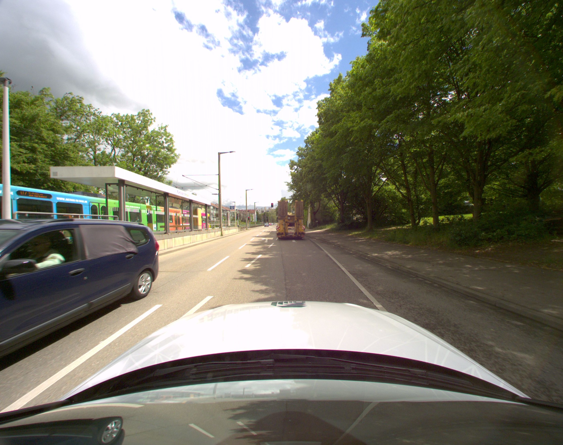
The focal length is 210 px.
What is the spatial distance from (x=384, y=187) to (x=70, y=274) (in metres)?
23.3

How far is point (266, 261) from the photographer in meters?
8.47

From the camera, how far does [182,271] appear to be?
22.4ft

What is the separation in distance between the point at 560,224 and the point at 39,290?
1429cm

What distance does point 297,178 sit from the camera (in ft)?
91.3

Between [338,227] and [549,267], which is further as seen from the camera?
[338,227]

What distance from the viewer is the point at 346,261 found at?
329 inches

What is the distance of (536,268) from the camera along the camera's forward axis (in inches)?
212

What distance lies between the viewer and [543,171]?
46.7 ft

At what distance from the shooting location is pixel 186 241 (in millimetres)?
14526

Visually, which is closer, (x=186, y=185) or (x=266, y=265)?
(x=266, y=265)

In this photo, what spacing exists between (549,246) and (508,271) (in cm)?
272

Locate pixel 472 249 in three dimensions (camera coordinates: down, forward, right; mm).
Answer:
(1059, 7918, 7013)

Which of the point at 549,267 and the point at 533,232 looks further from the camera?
the point at 533,232

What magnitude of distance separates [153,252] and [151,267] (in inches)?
13.8

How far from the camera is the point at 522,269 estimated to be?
5.42 metres

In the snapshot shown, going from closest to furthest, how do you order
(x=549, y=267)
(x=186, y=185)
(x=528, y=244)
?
(x=549, y=267) → (x=528, y=244) → (x=186, y=185)

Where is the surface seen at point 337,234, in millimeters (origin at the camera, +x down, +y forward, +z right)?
(1375, 22141, 5491)

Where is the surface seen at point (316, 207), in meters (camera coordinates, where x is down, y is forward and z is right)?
(-2.74, 41.58, 6.14)

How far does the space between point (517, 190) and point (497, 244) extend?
13.9 meters

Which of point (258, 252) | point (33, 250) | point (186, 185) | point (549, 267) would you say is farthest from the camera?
point (186, 185)

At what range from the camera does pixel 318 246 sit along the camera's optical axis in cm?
1370

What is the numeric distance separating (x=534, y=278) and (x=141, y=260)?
8.54 meters
